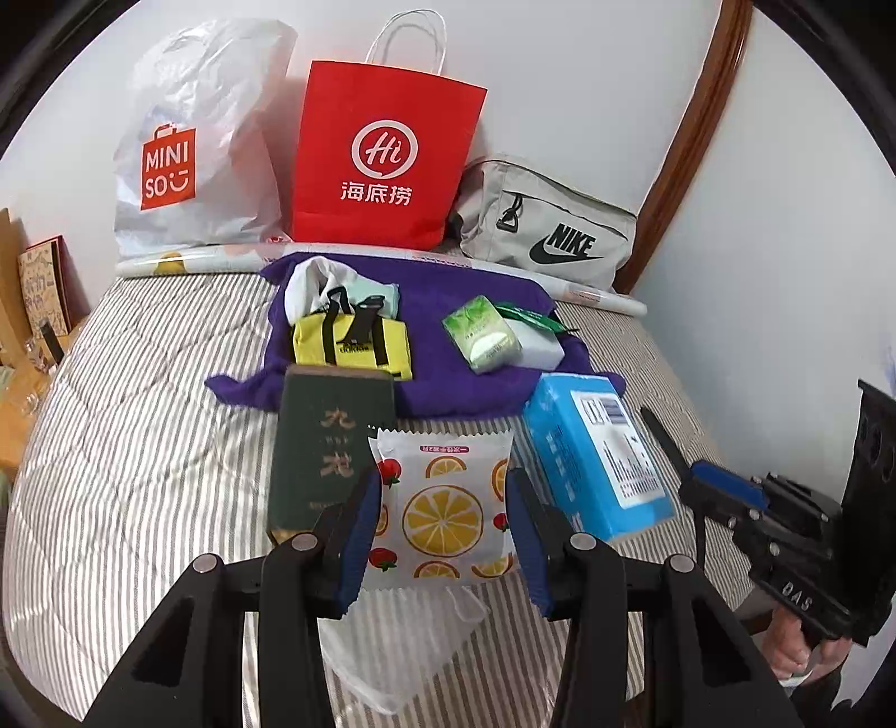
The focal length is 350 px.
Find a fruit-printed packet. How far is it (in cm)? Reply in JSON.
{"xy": [443, 532], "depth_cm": 11.6}
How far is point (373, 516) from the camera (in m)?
0.10
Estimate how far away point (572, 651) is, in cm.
4.7
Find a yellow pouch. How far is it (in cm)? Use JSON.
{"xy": [362, 340], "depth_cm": 30.3}
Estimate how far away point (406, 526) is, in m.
0.12
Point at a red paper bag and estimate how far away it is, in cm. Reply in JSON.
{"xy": [384, 135], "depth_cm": 34.3}
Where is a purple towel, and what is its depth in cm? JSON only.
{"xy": [443, 387], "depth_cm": 28.3}
